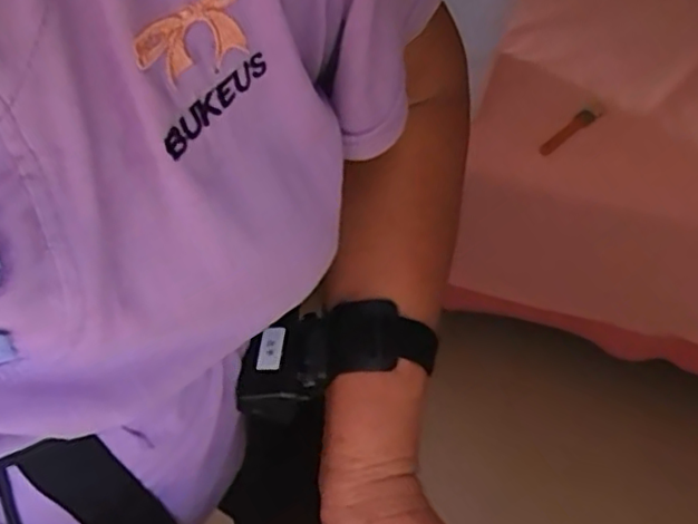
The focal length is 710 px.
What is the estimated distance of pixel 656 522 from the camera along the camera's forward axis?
5.184 ft

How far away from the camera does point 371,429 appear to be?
0.336 meters

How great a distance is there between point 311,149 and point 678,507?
1604 millimetres

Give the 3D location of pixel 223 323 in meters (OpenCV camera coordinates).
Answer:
(-0.049, 0.024, 0.278)

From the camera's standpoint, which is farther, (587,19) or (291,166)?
(587,19)

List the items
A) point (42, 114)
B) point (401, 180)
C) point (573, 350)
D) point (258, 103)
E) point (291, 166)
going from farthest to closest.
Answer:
point (573, 350)
point (401, 180)
point (291, 166)
point (258, 103)
point (42, 114)

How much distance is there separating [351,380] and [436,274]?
0.244 ft

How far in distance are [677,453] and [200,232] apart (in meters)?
1.663

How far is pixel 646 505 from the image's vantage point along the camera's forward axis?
1.615 metres

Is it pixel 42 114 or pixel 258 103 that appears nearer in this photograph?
pixel 42 114

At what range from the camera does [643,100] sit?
1.405 m

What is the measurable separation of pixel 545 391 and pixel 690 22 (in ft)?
3.086

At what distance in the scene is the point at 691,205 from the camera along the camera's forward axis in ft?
3.887

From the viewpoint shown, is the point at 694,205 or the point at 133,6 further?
the point at 694,205

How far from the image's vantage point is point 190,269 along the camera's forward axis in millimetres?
247

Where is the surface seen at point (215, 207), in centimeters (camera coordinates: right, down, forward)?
(-4.5, -1.8, 24.1)

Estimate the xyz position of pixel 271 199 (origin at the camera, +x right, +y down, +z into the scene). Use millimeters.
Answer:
(-29, -24, 265)

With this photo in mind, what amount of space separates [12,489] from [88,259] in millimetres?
144

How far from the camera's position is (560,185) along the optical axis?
1.123m

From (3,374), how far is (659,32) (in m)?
1.493

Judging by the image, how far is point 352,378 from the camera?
343 millimetres

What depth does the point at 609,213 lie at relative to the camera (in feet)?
4.114

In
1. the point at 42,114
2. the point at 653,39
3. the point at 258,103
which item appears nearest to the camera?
the point at 42,114
